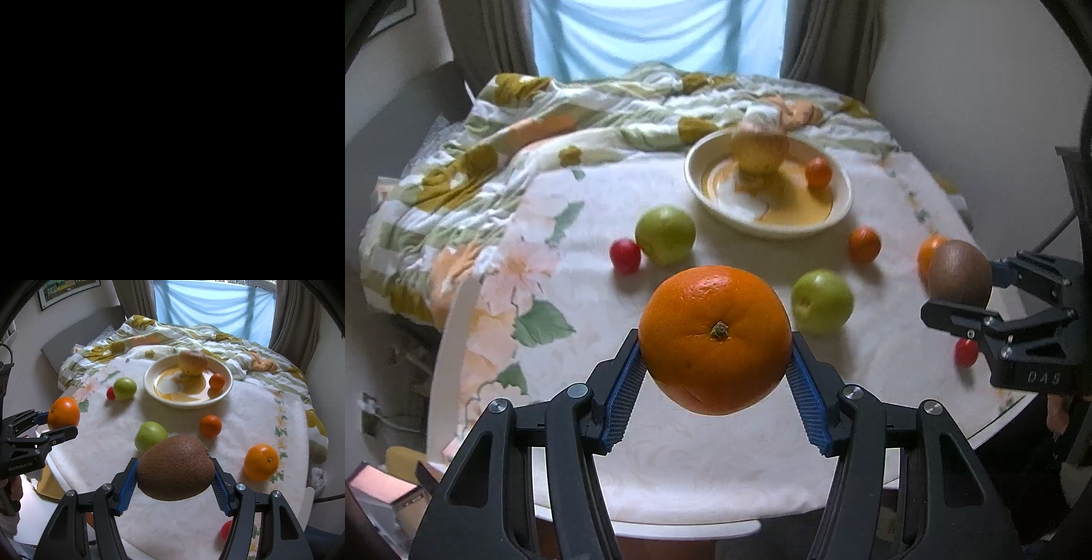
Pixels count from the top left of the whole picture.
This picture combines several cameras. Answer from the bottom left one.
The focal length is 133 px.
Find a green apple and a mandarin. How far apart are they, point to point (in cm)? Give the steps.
Green apple: at (150, 435), depth ≈ 18.4 cm
Mandarin: at (210, 426), depth ≈ 20.4 cm
Gap in the image plane ≈ 9.2 cm
Depth gap = 20.4 − 18.4 = 2.0 cm
Distance = √(gap in the image plane² + depth gap²) = √(9.2² + 2.0²) = 9.4 cm
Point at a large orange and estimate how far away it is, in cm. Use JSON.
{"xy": [63, 413], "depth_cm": 12.3}
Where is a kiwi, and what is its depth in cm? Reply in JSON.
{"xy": [175, 467], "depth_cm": 8.5}
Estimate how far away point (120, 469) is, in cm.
20.7
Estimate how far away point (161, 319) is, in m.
1.206
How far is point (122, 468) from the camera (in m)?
0.208
